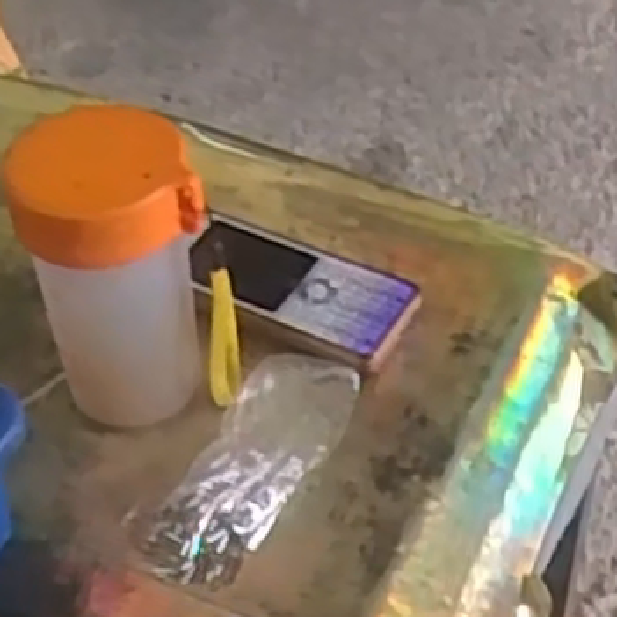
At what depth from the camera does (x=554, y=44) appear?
5.631 feet

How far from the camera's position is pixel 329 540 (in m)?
0.489

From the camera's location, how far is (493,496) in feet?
1.675

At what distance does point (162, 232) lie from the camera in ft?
1.497

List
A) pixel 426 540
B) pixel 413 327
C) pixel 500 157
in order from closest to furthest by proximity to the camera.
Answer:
pixel 426 540
pixel 413 327
pixel 500 157

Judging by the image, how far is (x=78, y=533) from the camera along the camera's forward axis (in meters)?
0.494

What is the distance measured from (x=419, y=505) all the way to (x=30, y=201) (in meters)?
0.198

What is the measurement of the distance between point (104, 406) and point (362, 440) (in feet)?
0.369

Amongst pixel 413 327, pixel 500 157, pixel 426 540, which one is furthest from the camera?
pixel 500 157

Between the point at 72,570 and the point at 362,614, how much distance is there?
0.116 meters

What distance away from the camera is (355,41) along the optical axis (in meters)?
1.719

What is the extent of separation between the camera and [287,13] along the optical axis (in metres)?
1.772

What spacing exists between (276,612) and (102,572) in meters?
0.072

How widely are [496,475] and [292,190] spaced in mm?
199

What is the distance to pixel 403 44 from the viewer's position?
1.720 meters

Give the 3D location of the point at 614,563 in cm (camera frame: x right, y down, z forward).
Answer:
(28.0, 23.3, 111.6)

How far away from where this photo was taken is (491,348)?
0.559m

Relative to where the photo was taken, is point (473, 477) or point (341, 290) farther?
point (341, 290)

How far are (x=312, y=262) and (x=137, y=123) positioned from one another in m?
0.142

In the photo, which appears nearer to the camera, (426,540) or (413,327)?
(426,540)

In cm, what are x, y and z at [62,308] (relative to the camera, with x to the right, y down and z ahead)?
(-10.0, 0.0, 49.1)

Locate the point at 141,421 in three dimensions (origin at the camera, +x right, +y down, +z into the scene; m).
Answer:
(-0.073, 0.049, 0.527)
